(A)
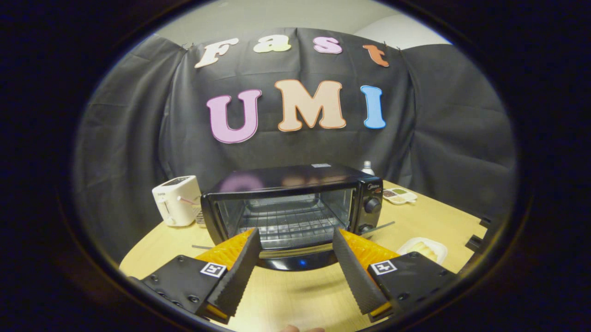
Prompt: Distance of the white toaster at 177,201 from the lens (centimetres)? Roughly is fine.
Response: 35cm

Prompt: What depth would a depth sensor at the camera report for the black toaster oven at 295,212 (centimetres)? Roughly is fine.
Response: 42cm

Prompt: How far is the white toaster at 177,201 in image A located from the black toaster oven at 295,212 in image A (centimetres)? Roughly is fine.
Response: 38cm

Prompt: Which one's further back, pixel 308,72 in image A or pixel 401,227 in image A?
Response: pixel 308,72 in image A

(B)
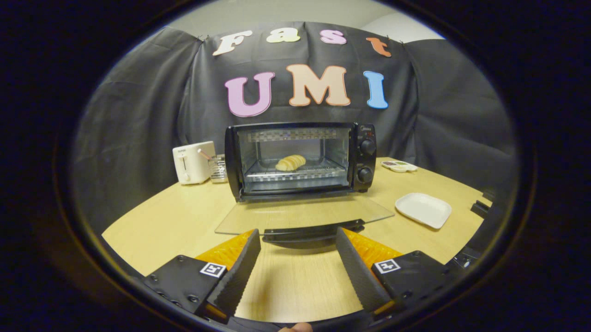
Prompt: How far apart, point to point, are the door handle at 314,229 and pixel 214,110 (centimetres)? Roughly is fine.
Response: 90cm

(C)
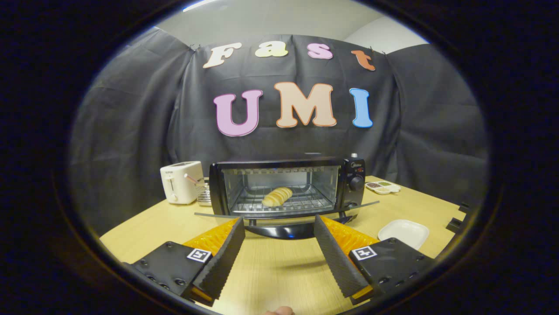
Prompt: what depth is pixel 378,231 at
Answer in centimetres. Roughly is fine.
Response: 26cm

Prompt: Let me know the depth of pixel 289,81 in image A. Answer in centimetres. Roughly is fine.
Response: 62cm

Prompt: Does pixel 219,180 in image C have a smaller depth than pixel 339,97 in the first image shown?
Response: yes

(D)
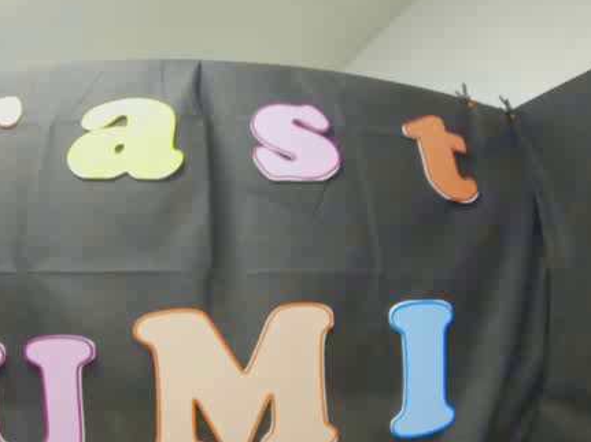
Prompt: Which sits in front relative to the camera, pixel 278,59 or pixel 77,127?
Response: pixel 77,127

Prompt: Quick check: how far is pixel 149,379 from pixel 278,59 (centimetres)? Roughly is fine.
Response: 236cm

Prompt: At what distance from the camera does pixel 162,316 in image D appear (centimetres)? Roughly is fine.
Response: 69cm

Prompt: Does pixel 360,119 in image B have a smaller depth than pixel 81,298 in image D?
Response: no

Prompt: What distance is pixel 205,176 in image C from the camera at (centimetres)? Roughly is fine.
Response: 80cm

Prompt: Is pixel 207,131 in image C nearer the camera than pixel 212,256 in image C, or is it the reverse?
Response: pixel 212,256 in image C

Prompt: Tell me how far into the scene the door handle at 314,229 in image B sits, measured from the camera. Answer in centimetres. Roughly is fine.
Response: 20cm

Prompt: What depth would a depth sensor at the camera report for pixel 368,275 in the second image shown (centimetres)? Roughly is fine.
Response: 6cm

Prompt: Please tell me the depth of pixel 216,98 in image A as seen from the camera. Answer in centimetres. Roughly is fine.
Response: 61cm

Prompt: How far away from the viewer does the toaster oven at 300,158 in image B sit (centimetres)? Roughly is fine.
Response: 38cm

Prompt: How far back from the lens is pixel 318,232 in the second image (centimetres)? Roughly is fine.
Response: 19cm

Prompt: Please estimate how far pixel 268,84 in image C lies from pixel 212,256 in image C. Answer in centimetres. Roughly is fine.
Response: 88cm

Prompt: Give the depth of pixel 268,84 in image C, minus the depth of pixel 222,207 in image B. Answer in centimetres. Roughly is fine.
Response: 38cm

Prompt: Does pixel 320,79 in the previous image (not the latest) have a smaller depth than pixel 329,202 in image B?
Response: no

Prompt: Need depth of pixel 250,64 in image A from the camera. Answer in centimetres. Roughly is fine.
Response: 58cm

